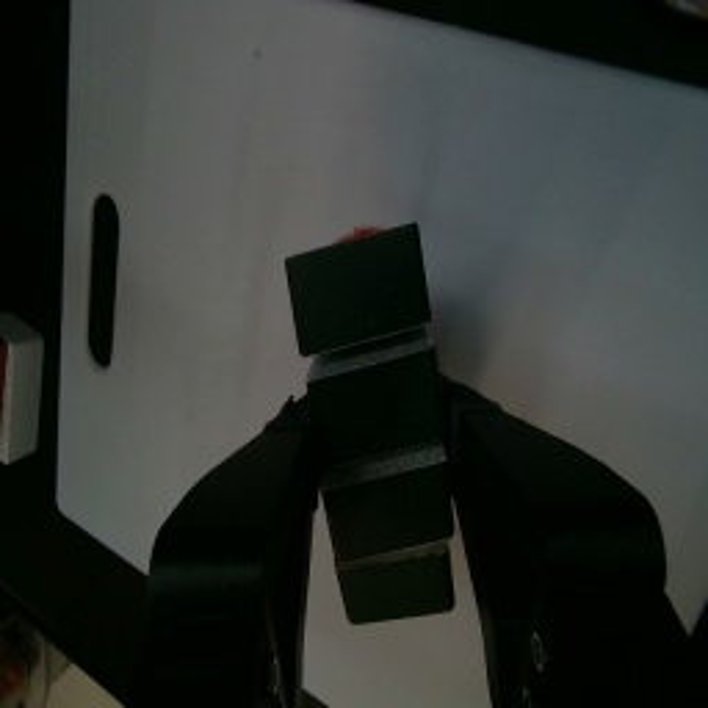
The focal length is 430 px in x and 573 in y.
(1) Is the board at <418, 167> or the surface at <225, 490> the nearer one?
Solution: the surface at <225, 490>
